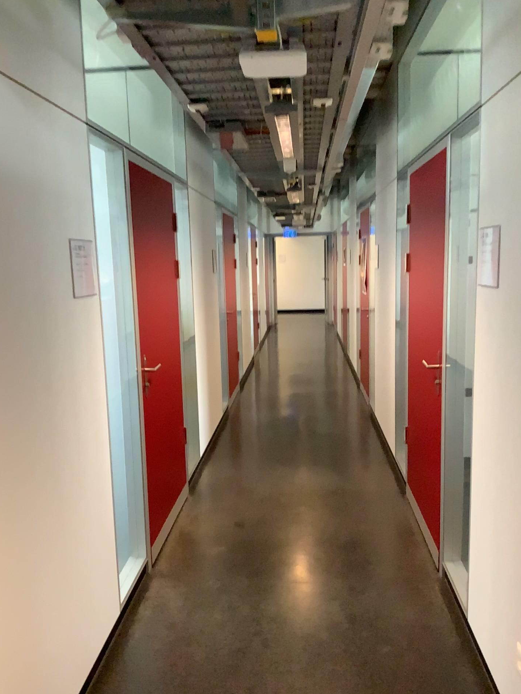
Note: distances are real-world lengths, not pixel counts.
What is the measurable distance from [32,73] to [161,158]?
194 centimetres

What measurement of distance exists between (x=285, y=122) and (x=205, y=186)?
1738mm

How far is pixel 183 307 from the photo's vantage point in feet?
13.3

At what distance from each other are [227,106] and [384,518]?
252 centimetres

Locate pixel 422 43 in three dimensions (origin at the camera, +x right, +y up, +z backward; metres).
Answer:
(1.08, 2.03, -3.90)

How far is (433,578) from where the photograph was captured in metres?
2.95

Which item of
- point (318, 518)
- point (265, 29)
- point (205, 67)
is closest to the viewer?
point (265, 29)

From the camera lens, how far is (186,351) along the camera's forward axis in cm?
409

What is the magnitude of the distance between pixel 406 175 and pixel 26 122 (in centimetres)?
268

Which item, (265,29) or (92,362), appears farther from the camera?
(92,362)

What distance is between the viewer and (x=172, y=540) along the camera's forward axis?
341 centimetres

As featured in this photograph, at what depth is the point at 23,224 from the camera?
5.72ft

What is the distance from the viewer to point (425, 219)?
311 centimetres

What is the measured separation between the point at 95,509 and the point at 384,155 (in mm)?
3440

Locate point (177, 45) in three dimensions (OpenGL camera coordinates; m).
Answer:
(-0.27, 0.99, -1.91)

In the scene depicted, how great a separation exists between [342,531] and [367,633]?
934 mm

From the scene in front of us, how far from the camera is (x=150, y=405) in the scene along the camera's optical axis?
313 cm

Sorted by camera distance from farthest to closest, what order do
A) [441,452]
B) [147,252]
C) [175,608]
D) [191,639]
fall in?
[147,252] → [441,452] → [175,608] → [191,639]

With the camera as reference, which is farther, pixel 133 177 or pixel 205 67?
pixel 133 177

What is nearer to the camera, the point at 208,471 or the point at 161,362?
the point at 161,362

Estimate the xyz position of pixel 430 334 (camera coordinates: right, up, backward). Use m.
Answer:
(0.90, 0.07, -3.10)

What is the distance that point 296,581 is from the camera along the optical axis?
2.95 m

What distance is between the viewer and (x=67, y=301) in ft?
6.75
